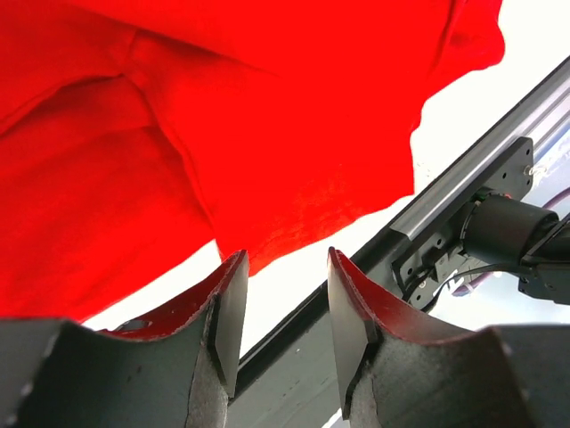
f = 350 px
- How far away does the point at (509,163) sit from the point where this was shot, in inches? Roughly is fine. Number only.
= 13
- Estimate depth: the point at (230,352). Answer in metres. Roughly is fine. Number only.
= 0.11
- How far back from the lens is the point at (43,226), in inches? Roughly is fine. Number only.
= 6
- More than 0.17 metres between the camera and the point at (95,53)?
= No.
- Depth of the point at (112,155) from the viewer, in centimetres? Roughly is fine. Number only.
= 15
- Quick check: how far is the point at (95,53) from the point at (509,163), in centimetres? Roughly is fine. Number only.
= 35
